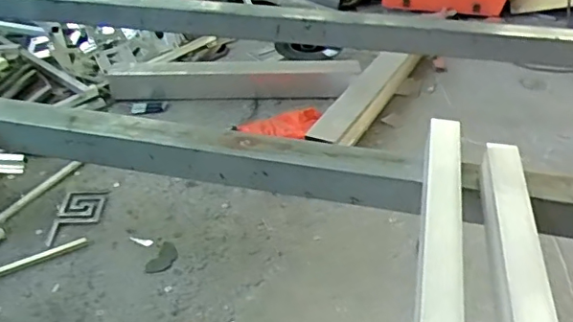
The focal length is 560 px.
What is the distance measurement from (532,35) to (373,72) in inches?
24.80

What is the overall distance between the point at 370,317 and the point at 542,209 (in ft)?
1.583

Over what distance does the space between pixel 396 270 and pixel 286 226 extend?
0.306 metres

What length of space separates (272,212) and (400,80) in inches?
33.81

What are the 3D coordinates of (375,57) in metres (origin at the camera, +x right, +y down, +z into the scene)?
(0.335, -0.389, 2.132)

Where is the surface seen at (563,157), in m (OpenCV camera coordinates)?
(0.905, -0.011, 1.843)

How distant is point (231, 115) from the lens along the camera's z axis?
1.976 meters

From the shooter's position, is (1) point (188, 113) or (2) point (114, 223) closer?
(2) point (114, 223)

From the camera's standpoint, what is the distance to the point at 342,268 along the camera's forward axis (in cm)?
140.1

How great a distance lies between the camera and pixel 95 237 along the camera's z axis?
57.14 inches

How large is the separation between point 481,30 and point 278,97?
74.7cm

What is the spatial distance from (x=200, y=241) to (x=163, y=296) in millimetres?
185

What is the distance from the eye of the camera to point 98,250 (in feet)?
4.667

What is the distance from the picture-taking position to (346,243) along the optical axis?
1462 mm

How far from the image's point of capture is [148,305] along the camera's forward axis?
4.223 ft

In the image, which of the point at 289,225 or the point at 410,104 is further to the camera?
the point at 410,104

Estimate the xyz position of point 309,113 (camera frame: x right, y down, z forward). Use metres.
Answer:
(0.073, -0.153, 1.825)

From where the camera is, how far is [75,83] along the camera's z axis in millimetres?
1957

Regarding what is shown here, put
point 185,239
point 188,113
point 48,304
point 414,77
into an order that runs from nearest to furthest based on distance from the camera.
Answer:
point 48,304 < point 185,239 < point 188,113 < point 414,77

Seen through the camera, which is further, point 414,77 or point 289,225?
point 414,77

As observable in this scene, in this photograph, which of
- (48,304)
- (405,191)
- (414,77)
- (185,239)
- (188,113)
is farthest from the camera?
(414,77)

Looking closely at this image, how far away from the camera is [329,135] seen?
177.5 cm

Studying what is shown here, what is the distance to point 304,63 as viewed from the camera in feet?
6.663
